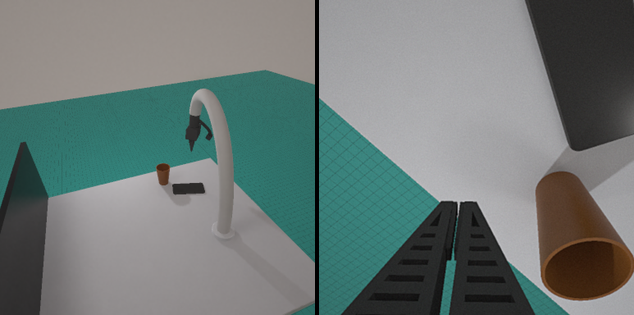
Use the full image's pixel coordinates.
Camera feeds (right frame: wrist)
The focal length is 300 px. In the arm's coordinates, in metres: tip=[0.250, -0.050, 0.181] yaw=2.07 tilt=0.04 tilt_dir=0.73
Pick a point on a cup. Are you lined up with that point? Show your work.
Cup: at (573, 224)
Where the gripper would land: (473, 78)
Error right in the picture ≈ 0.080 m
Error up in the picture ≈ -0.090 m
Picture right, in the arm's axes = (cos(yaw), sin(yaw)) = (cos(2.07), sin(2.07)) = (-0.479, 0.878)
Picture up, in the arm's axes = (-sin(yaw), cos(yaw)) = (-0.878, -0.479)
Move = error right · picture right + error up · picture up = 0.080 · (-0.479, 0.878) + (-0.090) · (-0.878, -0.479) = (0.041, 0.113) m
Goal = tip + move = (0.250, -0.050) + (0.041, 0.113) = (0.291, 0.063) m
Distance to move = √(0.041² + 0.113²) = 0.120 m
Lined up (within 0.02 m)? 0.120 ≥ 0.02, so no
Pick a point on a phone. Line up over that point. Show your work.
Phone: at (590, 48)
Where the gripper would land: (473, 78)
Error right in the picture ≈ 0.096 m
Error up in the picture ≈ 0.030 m
Picture right, in the arm's axes = (cos(yaw), sin(yaw)) = (cos(2.07), sin(2.07)) = (-0.479, 0.878)
Picture up, in the arm's axes = (-sin(yaw), cos(yaw)) = (-0.878, -0.479)
Move = error right · picture right + error up · picture up = 0.096 · (-0.479, 0.878) + 0.030 · (-0.878, -0.479) = (-0.072, 0.070) m
Goal = tip + move = (0.250, -0.050) + (-0.072, 0.070) = (0.178, 0.020) m
Distance to move = √((-0.072)² + 0.070²) = 0.100 m
Lined up to begin with (within 0.02 m)? 0.100 ≥ 0.02, so no
